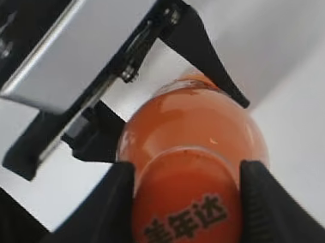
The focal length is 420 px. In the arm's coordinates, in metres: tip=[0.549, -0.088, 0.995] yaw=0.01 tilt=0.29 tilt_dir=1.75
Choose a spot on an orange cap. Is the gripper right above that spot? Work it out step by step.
Orange cap: at (186, 212)
Going straight down, the gripper lands at: (188, 194)
Gap right in the picture ≈ 0.000 m
Gap up in the picture ≈ 0.000 m
Picture right, in the arm's axes = (cos(yaw), sin(yaw)) = (cos(0.01), sin(0.01)) = (1.000, 0.010)
Picture up, in the arm's axes = (-sin(yaw), cos(yaw)) = (-0.010, 1.000)
Move = gap right · picture right + gap up · picture up = 0.000 · (1.000, 0.010) + 0.000 · (-0.010, 1.000) = (0.000, 0.000) m
New position = tip + move = (0.549, -0.088) + (0.000, 0.000) = (0.549, -0.088) m
Distance to move = √(0.000² + 0.000²) = 0.000 m
Lined up (within 0.02 m)? 0.000 < 0.02, so yes
